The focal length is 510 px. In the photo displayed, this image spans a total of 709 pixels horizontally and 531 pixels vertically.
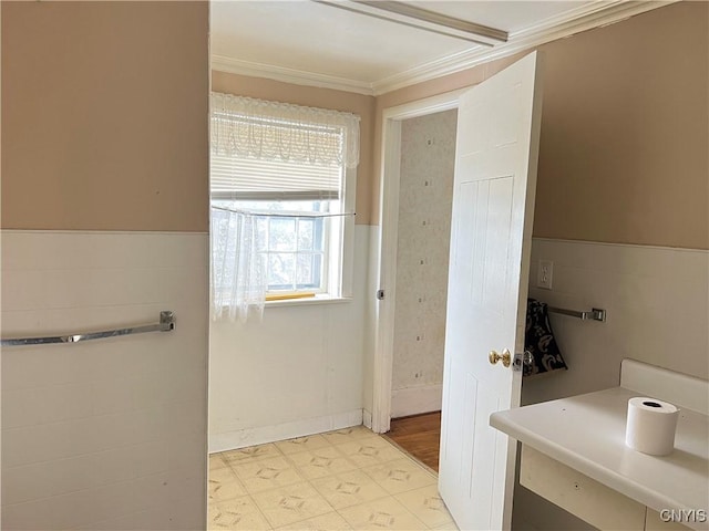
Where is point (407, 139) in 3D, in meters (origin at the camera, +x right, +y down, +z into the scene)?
(0.36, -0.85, 3.43)

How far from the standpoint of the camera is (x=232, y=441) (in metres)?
3.00

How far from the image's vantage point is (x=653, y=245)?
178 centimetres

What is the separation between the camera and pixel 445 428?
2506 mm

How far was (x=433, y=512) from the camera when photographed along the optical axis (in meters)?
2.43

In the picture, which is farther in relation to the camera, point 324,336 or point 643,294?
point 324,336

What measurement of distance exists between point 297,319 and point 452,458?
1.23 m

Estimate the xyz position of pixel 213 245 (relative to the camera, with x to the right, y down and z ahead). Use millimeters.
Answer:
(-763, -111, 2740)

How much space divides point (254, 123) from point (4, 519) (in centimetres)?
209

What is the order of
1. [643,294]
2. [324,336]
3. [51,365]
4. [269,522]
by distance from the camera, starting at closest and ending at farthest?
1. [51,365]
2. [643,294]
3. [269,522]
4. [324,336]

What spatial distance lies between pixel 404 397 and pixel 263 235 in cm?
160

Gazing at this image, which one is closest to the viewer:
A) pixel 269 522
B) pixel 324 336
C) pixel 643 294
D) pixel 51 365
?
pixel 51 365

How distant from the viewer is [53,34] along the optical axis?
142 centimetres

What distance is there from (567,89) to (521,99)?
385 millimetres

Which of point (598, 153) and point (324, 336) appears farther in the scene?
point (324, 336)

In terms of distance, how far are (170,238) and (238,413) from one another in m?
1.70

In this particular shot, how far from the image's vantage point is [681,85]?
1.69 m

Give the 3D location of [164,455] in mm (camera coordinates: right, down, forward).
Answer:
(-628, 628, 1675)

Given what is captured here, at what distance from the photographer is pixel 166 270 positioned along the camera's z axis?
5.32 feet

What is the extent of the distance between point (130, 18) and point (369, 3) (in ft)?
2.95

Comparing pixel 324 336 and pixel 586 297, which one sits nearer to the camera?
pixel 586 297

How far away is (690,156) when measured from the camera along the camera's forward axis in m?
1.67

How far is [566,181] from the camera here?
2094 millimetres
